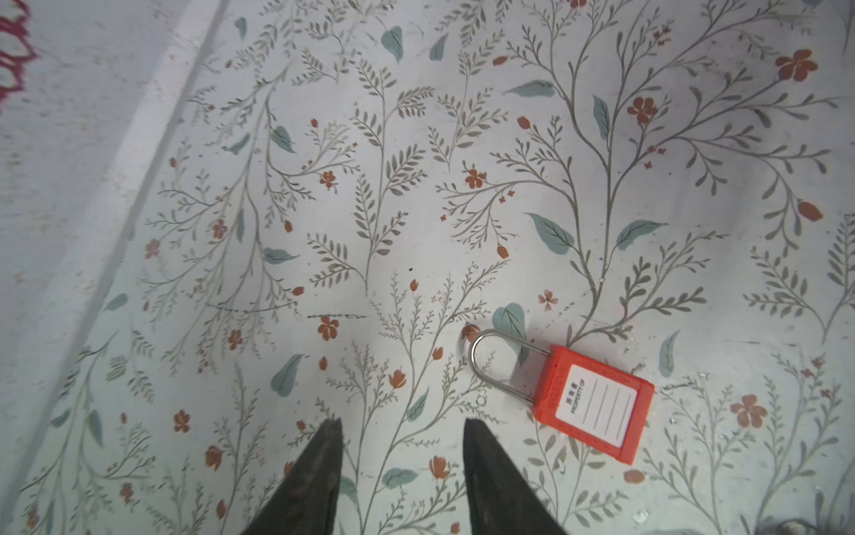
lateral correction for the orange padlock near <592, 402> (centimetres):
right by 10
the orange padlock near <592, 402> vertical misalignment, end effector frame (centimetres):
down by 4
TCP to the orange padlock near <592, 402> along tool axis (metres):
0.04
